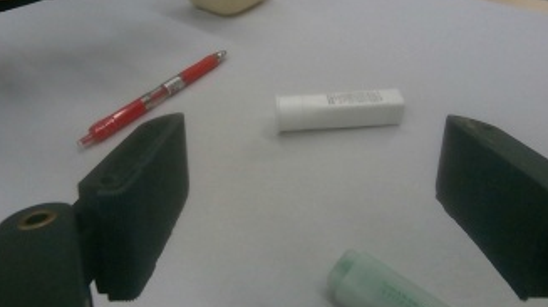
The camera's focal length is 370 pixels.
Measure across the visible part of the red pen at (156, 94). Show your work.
Actual size ≈ 14.8 cm
Edges: (79, 144), (225, 50)
Size in the image = sqrt((225 - 79)^2 + (144 - 50)^2) = 174 px
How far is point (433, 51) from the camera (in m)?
0.337
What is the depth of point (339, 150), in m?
0.245
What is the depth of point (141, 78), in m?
0.327
